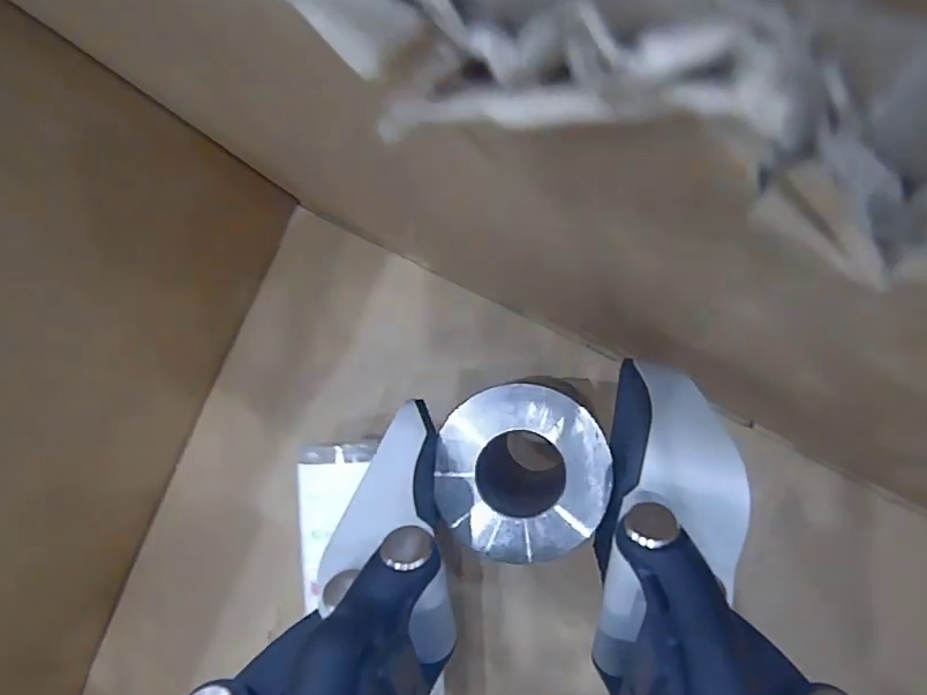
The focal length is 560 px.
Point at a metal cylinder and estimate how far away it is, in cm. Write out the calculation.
Position in the image: (522, 483)
Edges: (524, 382), (524, 564)
Apparent size = 564 - 382 = 182 px
Actual size ≈ 3.7 cm
Distance from the camera = focal length · actual size / apparent size = 560 · 3.7 / 182 = 11.4 cm
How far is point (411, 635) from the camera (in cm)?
8.8
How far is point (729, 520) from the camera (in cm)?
9.6
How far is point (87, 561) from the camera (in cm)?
19.2
